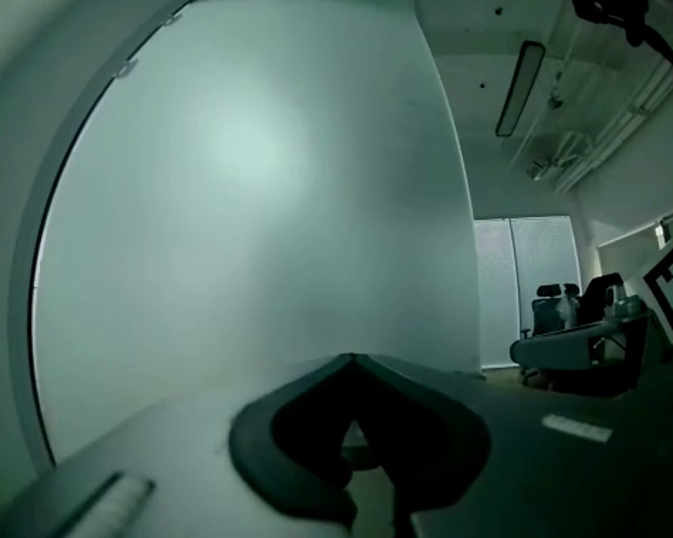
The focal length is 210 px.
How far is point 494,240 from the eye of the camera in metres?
2.488

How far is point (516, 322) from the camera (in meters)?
2.267

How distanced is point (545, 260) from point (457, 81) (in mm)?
2583

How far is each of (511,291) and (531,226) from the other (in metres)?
0.990

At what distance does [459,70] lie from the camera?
1.500 meters

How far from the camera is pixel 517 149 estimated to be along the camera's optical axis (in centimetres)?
233.3

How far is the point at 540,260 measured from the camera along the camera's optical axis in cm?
218.3

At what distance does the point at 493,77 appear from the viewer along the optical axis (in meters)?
1.469

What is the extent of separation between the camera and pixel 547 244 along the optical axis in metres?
2.146

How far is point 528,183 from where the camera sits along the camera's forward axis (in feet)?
7.486

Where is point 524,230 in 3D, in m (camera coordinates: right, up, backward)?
(2.613, 0.494, -2.311)

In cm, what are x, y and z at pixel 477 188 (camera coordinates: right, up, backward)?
(205.4, 116.5, -259.4)

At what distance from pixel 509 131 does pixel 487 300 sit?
2129mm

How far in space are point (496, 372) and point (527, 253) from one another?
167.3cm

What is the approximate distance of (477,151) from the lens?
260.4 centimetres

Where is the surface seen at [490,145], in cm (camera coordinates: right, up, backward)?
(239.0, 191.2, -252.1)

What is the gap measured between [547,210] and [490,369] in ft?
7.891
